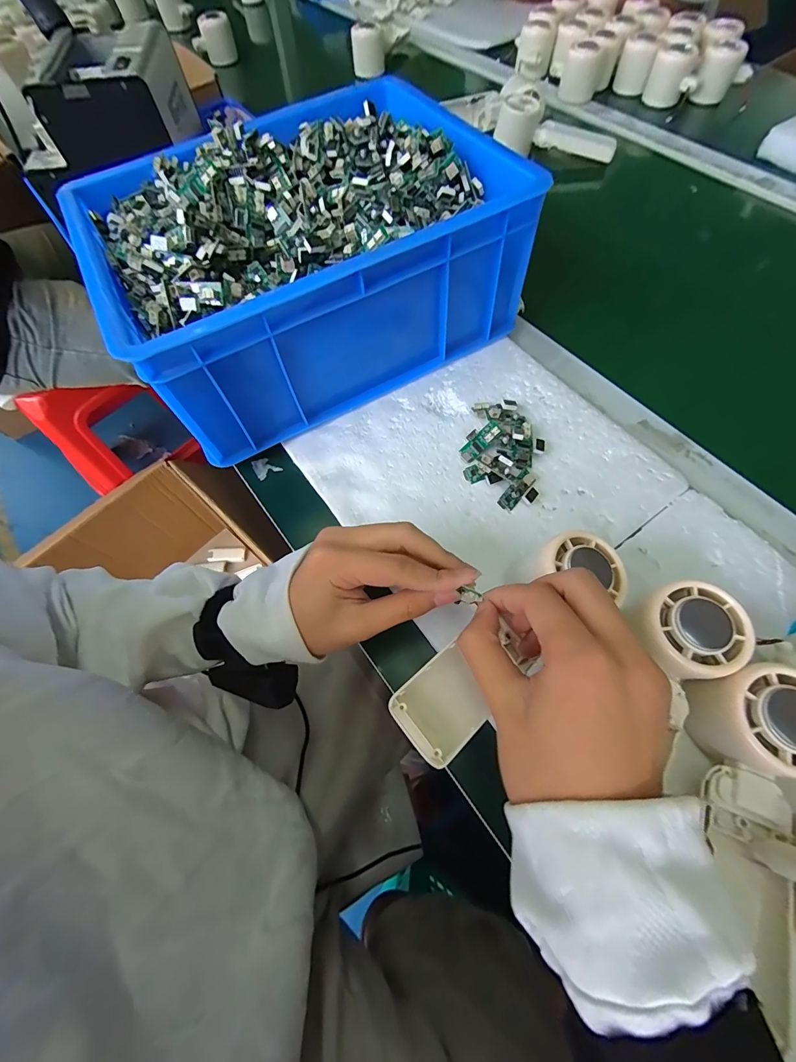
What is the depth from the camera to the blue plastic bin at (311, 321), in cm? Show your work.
Edge pixels: (99, 331), (550, 174)
Physical span across the view ~ 44.6 cm
Span in the image = sqrt((550 - 99)**2 + (331 - 174)**2) = 478 px
Focal length ~ 400 px
Depth = focal length * physical span / span in the image = 400 * 44.6 / 478 = 37.3 cm
